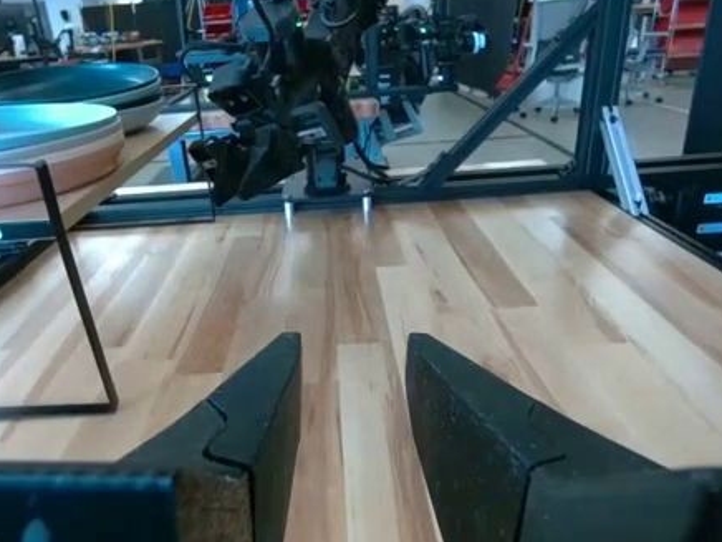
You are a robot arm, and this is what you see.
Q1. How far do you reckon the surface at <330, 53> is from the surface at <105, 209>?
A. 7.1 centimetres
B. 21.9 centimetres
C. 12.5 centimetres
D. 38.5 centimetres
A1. D. 38.5 centimetres

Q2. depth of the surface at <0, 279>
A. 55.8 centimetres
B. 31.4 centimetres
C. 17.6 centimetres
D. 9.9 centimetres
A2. A. 55.8 centimetres

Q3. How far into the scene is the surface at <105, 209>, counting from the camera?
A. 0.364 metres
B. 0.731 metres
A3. B. 0.731 metres

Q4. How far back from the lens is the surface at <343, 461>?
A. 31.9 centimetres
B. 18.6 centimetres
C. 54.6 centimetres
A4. A. 31.9 centimetres

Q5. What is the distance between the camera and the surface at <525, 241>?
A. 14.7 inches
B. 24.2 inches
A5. B. 24.2 inches

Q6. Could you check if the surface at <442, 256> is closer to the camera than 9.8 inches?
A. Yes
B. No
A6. B. No

